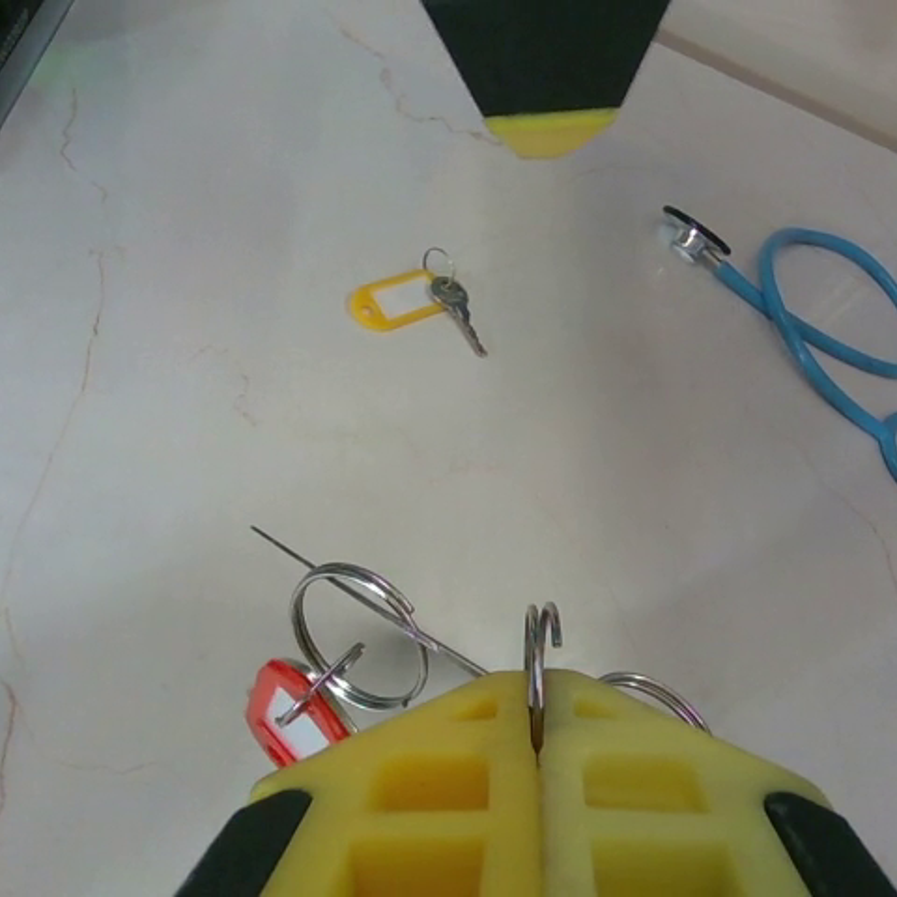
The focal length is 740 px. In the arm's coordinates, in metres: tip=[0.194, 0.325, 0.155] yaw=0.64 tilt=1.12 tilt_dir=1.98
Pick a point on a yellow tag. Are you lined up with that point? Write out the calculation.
Yellow tag: at (404, 294)
Where the gripper would land if lowered straight down: (315, 832)
Offset right in the image: about 0.002 m
Offset up in the image: about 0.208 m
Image right, in the arm's axes = (cos(yaw), sin(yaw)) = (cos(0.64), sin(0.64)) = (0.802, 0.597)
Image up, in the arm's axes = (-sin(yaw), cos(yaw)) = (-0.597, 0.802)
Move = offset right * image right + offset up * image up = 0.002 * (0.802, 0.597) + 0.208 * (-0.597, 0.802) = (-0.123, 0.168) m
Target = tip + move = (0.194, 0.325) + (-0.123, 0.168) = (0.071, 0.493) m
Distance to move = sqrt((-0.123)^2 + 0.168^2) = 0.208 m
Lined up (within 0.02 m)? 0.208 >= 0.02, so no
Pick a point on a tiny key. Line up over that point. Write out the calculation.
Tiny key: at (449, 294)
Where the gripper would land if lowered straight down: (315, 832)
Offset right in the image: about 0.022 m
Offset up in the image: about 0.215 m
Image right, in the arm's axes = (cos(yaw), sin(yaw)) = (cos(0.64), sin(0.64)) = (0.802, 0.597)
Image up, in the arm's axes = (-sin(yaw), cos(yaw)) = (-0.597, 0.802)
Move = offset right * image right + offset up * image up = 0.022 * (0.802, 0.597) + 0.215 * (-0.597, 0.802) = (-0.111, 0.186) m
Target = tip + move = (0.194, 0.325) + (-0.111, 0.186) = (0.083, 0.511) m
Distance to move = sqrt((-0.111)^2 + 0.186^2) = 0.217 m
Lined up already (within 0.02 m)? 0.217 >= 0.02, so no
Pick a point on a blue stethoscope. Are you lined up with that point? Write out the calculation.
Blue stethoscope: at (694, 242)
Where the gripper would land if lowered straight down: (315, 832)
Offset right in the image: about 0.156 m
Offset up in the image: about 0.304 m
Image right, in the arm's axes = (cos(yaw), sin(yaw)) = (cos(0.64), sin(0.64)) = (0.802, 0.597)
Image up, in the arm's axes = (-sin(yaw), cos(yaw)) = (-0.597, 0.802)
Move = offset right * image right + offset up * image up = 0.156 * (0.802, 0.597) + 0.304 * (-0.597, 0.802) = (-0.056, 0.337) m
Target = tip + move = (0.194, 0.325) + (-0.056, 0.337) = (0.138, 0.662) m
Distance to move = sqrt((-0.056)^2 + 0.337^2) = 0.342 m
Lined up (within 0.02 m)? 0.342 >= 0.02, so no
